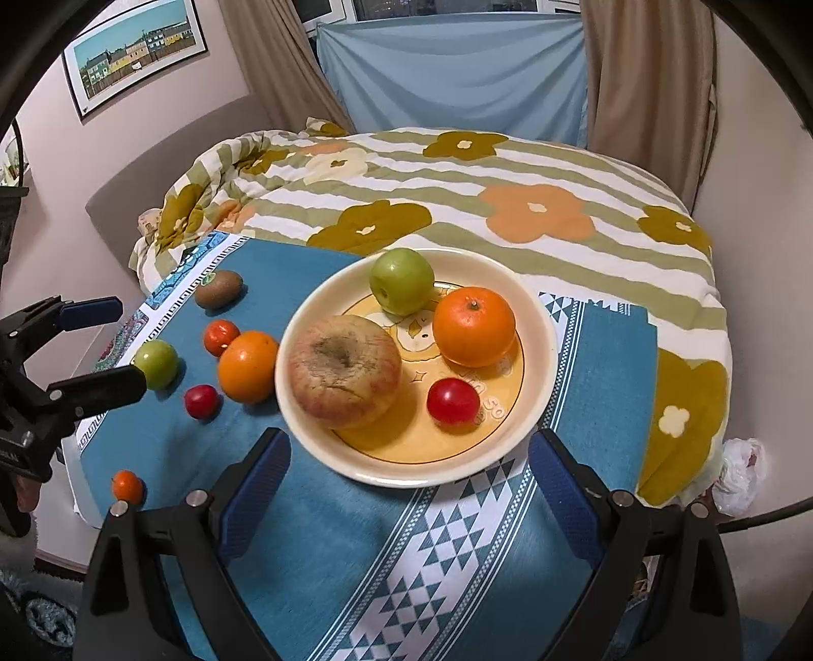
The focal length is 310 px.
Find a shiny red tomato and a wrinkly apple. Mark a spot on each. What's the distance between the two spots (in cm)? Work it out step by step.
Shiny red tomato: pixel (454, 400), depth: about 18.5 cm
Wrinkly apple: pixel (346, 370), depth: about 16.7 cm
Difference in the image plane: about 6.4 cm
Depth difference = 18.5 - 16.7 = 1.8 cm
Distance = sqrt(difference in the image plane^2 + depth difference^2) = sqrt(6.4^2 + 1.8^2) = 6.6 cm
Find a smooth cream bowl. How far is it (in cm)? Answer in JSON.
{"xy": [539, 326], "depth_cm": 20.6}
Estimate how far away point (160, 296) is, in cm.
38.2
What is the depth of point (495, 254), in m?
0.583
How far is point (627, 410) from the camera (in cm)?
17.8
